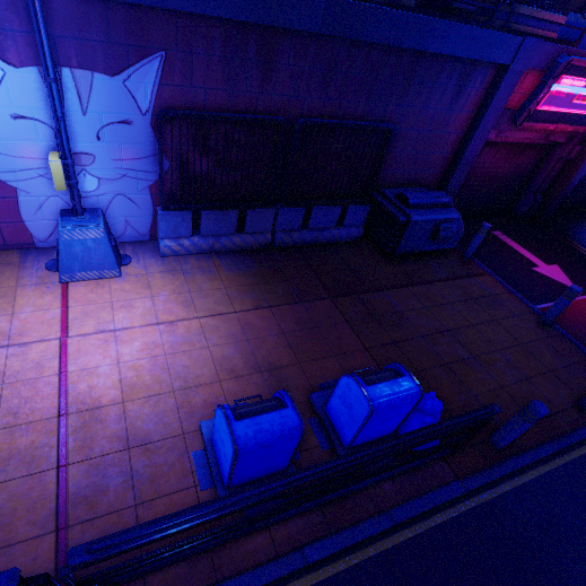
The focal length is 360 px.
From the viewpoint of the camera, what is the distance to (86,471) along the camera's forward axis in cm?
415

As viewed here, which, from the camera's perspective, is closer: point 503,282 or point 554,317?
point 554,317

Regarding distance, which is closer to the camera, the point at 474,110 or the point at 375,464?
the point at 375,464

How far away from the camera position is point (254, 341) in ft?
20.6

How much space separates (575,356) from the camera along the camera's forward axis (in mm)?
7940

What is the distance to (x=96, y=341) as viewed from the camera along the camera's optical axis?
5.55 metres

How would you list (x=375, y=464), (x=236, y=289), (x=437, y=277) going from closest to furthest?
(x=375, y=464)
(x=236, y=289)
(x=437, y=277)

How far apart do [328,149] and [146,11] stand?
14.0 ft

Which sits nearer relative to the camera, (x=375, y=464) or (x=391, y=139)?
(x=375, y=464)

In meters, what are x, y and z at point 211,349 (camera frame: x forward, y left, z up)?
(5.95, 1.39, -0.95)

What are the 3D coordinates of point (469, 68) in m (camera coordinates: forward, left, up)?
(8.41, -3.84, 4.95)

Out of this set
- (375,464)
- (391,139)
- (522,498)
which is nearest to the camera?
(375,464)

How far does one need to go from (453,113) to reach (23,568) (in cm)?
1115

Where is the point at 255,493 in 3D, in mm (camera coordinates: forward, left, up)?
(3256, 354, -1846)

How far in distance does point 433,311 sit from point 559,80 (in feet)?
20.8

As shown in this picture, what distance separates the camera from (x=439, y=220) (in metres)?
8.88

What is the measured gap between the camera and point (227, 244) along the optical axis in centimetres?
798

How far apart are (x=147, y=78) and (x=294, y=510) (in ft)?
22.3

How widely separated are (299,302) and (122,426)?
3952mm

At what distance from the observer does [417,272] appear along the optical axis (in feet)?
29.9

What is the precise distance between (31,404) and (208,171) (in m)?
4.86

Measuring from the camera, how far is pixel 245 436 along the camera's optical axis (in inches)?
147

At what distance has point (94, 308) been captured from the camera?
6.03 m
